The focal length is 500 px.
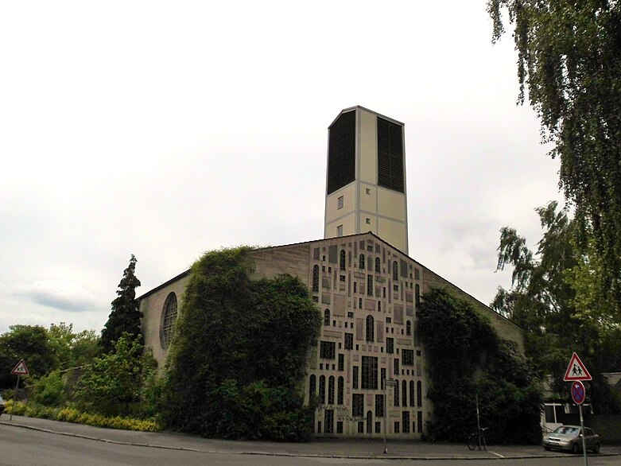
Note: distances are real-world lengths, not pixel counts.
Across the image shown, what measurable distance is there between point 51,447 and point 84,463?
150 inches

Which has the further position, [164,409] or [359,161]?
[359,161]

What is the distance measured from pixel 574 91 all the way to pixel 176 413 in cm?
2023

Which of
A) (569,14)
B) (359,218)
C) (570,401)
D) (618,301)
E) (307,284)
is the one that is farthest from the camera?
(359,218)

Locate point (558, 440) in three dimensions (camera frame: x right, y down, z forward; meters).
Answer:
(12.75, 10.68, 25.86)

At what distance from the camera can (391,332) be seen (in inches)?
1137

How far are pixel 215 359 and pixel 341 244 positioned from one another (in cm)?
994

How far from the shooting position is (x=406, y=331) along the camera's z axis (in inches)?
1160

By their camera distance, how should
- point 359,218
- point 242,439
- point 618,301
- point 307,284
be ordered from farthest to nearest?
point 359,218 → point 307,284 → point 242,439 → point 618,301

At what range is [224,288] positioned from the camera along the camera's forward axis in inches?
954

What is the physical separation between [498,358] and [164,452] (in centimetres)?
2200

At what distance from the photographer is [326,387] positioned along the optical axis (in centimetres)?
2587

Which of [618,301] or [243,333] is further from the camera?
[243,333]

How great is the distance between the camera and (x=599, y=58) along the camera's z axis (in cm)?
1422

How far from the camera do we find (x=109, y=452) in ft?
49.4

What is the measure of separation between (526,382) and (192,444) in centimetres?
2111

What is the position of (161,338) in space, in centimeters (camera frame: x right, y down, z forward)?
(-888, 629, 3009)

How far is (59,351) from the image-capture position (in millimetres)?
57085

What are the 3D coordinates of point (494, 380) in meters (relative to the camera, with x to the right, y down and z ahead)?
(10.74, 8.63, 29.44)

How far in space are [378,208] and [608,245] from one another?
3184 centimetres

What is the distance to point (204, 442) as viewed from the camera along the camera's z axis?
19425 millimetres

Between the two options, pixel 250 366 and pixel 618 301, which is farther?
pixel 250 366

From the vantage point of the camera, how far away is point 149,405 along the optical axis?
24741mm
